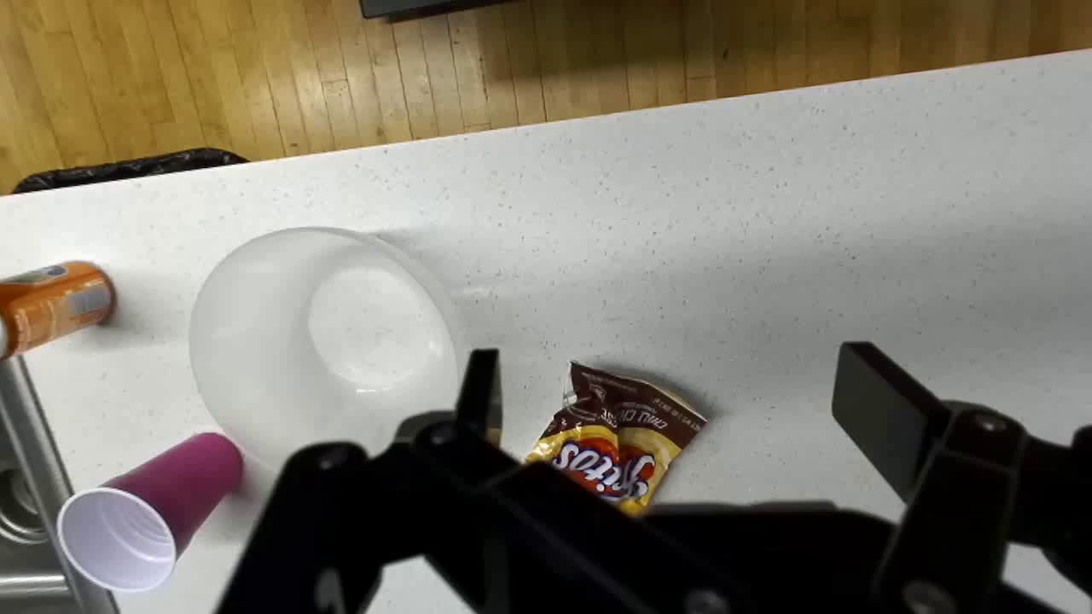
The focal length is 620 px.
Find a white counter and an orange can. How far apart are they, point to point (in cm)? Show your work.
White counter: at (725, 212), depth ~ 47.7 cm
Orange can: at (59, 304), depth ~ 48.4 cm
Difference in the image plane ~ 52.0 cm
Depth difference = 48.4 - 47.7 = 0.7 cm
Distance = sqrt(difference in the image plane**2 + depth difference**2) = sqrt(52.0**2 + 0.7**2) = 52.0 cm
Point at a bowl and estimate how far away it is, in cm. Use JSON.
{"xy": [324, 333], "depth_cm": 53.2}
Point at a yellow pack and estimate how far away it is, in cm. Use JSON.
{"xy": [619, 430], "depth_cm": 50.7}
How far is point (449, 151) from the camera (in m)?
0.48
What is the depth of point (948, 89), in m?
0.44
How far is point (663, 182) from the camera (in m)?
0.47
